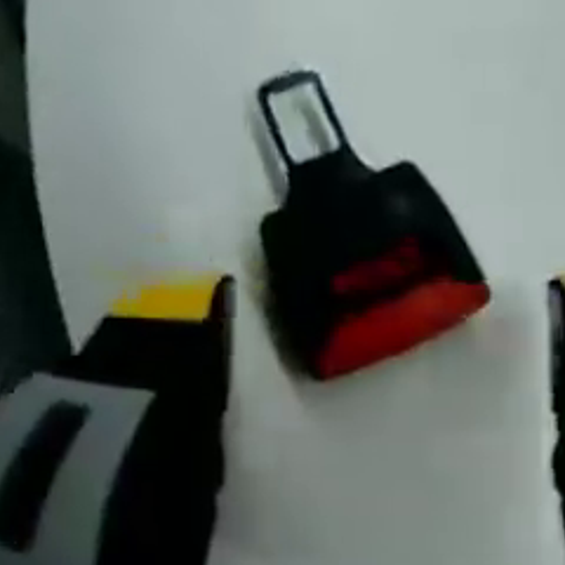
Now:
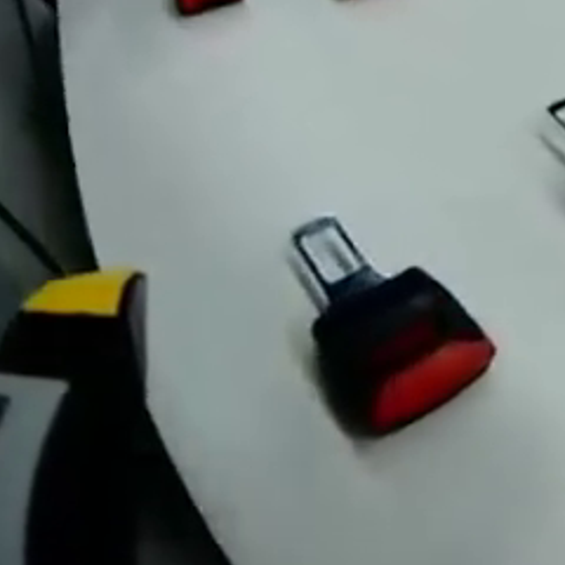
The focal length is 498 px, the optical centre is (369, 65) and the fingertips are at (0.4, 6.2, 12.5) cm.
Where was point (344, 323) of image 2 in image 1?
[304, 227]
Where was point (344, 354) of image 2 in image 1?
[298, 270]
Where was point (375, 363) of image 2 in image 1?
[335, 291]
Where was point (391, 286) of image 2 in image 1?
[374, 183]
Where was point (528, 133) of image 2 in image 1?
out of view
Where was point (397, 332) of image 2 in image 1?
[368, 254]
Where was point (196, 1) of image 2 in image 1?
out of view
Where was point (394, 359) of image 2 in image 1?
[359, 289]
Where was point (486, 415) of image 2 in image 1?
[460, 371]
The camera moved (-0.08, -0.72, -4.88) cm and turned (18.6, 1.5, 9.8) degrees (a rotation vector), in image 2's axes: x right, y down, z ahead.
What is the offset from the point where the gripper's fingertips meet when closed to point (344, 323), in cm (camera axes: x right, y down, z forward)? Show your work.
In image 1: (304, 227)
Lens distortion: too large to triangulate
Depth ~ 14.4 cm
Right of the camera ~ -0.8 cm
Down from the camera ~ 8.3 cm
Offset = (right, down, depth) - fingertips = (-0.8, 8.3, 14.4) - (0.4, 6.2, 12.5) = (-1.2, 2.1, 1.9) cm
Between the fingers? no
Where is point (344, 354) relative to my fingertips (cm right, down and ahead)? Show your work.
In image 1: (298, 270)
Lens distortion: too large to triangulate
Depth ~ 13.7 cm
Right of the camera ~ -0.8 cm
Down from the camera ~ 9.1 cm
Offset = (right, down, depth) - fingertips = (-0.8, 9.1, 13.7) - (0.4, 6.2, 12.5) = (-1.2, 2.9, 1.2) cm
Between the fingers? no
